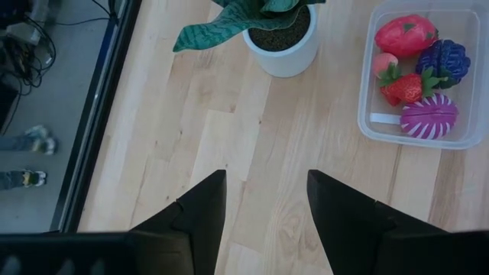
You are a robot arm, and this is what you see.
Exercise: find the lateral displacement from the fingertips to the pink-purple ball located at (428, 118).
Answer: 19.5 cm right
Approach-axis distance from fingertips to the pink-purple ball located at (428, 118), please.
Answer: 17.3 cm
